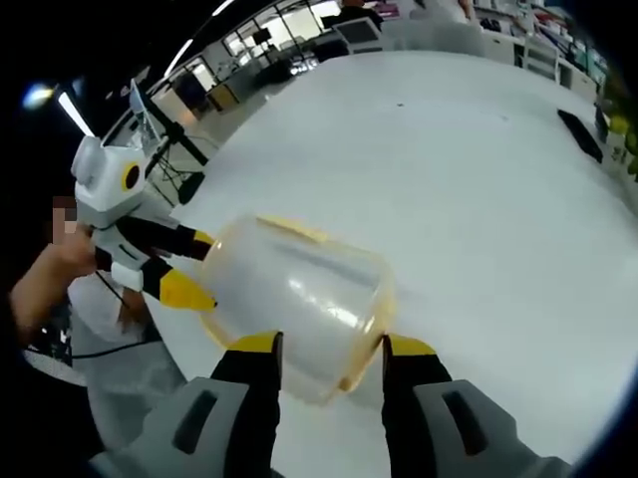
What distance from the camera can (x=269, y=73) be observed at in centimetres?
375.9

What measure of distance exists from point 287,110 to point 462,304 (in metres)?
0.583

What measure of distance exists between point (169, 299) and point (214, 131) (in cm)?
438.1

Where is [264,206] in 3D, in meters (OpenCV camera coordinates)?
(-0.095, -0.055, 0.308)

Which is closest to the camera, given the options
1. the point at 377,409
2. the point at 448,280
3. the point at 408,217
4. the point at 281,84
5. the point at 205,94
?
the point at 377,409

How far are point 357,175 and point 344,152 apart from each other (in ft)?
0.198

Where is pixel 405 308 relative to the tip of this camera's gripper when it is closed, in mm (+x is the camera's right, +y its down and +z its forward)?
(59, 4, 47)

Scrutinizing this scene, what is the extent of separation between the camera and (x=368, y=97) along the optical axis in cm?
38.2

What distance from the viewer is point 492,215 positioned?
0.178 meters

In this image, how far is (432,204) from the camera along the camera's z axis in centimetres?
21.2

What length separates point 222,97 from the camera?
11.626 feet

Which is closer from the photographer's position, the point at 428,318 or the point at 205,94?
the point at 428,318

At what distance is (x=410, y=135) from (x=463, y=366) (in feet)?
1.007

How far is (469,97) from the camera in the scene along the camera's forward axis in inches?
11.21

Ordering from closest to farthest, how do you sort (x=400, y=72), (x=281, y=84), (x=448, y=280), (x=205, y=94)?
(x=448, y=280) < (x=400, y=72) < (x=281, y=84) < (x=205, y=94)

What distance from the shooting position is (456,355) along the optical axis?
137 mm

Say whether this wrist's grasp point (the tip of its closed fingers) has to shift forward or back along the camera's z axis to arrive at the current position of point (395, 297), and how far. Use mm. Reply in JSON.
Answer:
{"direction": "forward", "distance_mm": 55}

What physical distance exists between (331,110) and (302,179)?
22.1 cm

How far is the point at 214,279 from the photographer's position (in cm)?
19.1

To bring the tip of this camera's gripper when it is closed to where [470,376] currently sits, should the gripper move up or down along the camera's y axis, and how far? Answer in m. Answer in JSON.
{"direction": "down", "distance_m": 0.060}

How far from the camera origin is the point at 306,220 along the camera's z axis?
0.264 m

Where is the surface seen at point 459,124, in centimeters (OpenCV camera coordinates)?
(21.4, -19.2, 25.5)

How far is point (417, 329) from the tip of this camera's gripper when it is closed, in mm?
78

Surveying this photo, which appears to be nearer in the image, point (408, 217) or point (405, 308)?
point (405, 308)

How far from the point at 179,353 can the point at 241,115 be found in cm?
410.4

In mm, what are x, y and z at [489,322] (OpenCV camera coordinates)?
(145, 71, 137)

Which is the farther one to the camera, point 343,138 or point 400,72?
point 400,72
